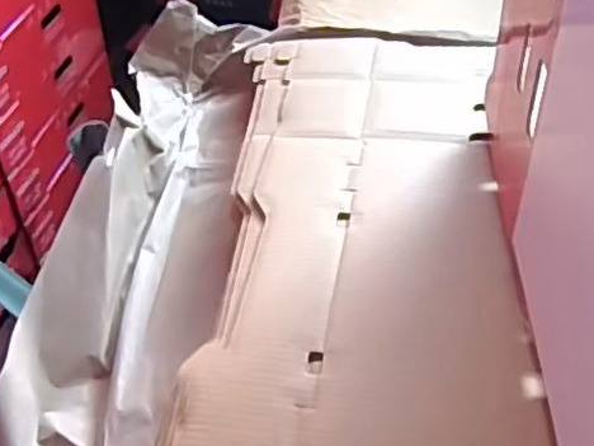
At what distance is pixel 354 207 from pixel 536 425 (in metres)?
0.255

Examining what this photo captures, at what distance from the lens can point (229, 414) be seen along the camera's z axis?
57.6 cm

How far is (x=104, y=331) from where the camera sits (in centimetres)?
76.7

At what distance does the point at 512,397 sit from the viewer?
1.863ft

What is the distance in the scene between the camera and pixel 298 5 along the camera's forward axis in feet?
3.677

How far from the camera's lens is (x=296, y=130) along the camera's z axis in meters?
0.804

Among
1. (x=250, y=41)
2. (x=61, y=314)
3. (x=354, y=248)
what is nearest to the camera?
(x=354, y=248)

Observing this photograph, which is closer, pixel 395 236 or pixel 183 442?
pixel 183 442

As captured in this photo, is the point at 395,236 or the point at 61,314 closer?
the point at 395,236

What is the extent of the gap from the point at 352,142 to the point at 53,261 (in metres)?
0.330

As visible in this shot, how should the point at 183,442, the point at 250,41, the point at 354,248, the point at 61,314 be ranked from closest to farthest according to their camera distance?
1. the point at 183,442
2. the point at 354,248
3. the point at 61,314
4. the point at 250,41

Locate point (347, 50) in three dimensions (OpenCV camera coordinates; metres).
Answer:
(0.059, -0.204, 0.896)

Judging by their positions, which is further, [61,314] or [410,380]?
[61,314]

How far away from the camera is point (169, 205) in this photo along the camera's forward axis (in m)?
0.856

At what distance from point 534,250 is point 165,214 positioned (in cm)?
42.3

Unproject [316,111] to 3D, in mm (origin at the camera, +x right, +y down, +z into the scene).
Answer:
(21, -121, 823)

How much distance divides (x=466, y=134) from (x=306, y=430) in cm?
36.1

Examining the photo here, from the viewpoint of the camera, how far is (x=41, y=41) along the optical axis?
120.1 centimetres

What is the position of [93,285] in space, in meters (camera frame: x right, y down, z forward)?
(-0.210, 0.064, 0.780)

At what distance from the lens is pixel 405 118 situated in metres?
0.800

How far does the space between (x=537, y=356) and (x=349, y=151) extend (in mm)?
286

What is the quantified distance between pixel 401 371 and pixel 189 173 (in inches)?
15.66

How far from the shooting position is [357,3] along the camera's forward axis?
110.5 centimetres
